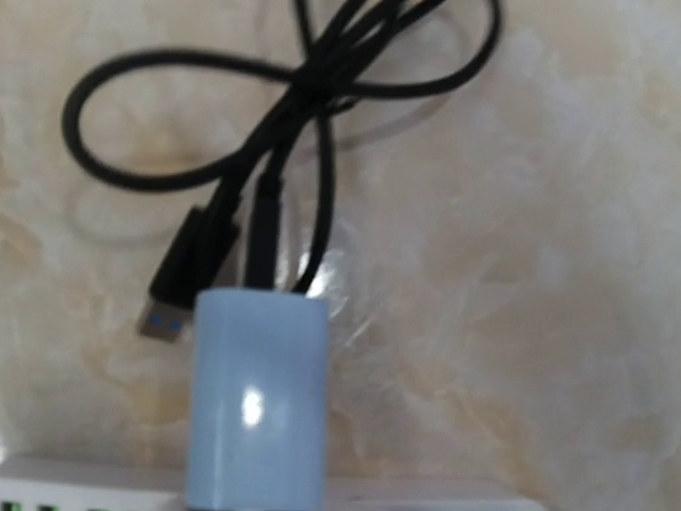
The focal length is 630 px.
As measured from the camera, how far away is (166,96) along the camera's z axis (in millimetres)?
190

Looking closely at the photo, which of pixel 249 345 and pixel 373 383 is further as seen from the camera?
pixel 373 383

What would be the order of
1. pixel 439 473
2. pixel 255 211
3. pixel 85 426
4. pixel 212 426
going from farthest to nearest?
pixel 439 473 > pixel 85 426 > pixel 255 211 > pixel 212 426

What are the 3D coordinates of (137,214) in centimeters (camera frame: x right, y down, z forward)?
(-6.1, -1.2, 18.2)

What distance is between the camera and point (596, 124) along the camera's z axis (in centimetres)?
22.5

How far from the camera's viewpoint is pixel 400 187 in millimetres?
202

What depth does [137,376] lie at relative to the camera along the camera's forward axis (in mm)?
175

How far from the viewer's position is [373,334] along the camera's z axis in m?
0.19

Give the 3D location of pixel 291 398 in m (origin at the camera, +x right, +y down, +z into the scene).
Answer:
(-0.009, 0.027, 0.117)

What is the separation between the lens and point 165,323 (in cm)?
17.4

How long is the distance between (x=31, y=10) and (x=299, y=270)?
0.12 metres

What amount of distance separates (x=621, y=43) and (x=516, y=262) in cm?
10.7

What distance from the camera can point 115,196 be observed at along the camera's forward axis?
182 mm

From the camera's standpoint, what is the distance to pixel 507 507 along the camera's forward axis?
0.17 metres

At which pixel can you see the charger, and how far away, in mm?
(255, 397), 115 mm

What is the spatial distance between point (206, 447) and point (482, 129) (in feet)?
0.48

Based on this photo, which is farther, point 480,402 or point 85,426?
point 480,402

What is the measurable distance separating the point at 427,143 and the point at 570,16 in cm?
8.7
